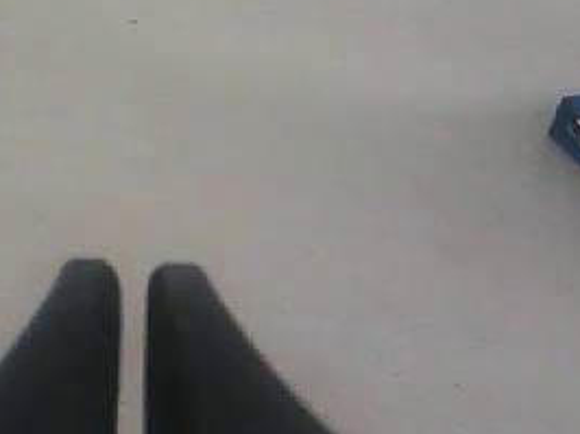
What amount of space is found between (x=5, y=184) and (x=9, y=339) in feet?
0.272

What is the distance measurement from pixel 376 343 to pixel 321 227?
6.1cm

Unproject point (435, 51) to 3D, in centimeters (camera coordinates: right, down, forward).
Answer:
(7.7, -8.9, 58.1)

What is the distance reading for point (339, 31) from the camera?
57.5cm

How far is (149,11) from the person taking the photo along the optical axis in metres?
0.544

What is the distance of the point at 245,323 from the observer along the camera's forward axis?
37.7 cm

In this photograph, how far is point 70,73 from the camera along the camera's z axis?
18.82 inches

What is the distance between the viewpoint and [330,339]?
0.383m

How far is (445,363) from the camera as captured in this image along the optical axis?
38.9 centimetres

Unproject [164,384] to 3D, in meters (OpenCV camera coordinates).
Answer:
(-0.011, 0.014, 0.092)

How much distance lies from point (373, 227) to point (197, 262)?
0.082 meters

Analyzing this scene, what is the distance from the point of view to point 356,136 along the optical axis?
0.493 m

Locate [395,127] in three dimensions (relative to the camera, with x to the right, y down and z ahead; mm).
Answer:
(49, -42, 508)

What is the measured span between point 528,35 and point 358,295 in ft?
0.901

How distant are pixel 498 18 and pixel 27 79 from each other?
293 mm

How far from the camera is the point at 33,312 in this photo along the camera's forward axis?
1.155 ft

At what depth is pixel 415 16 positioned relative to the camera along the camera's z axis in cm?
61.0
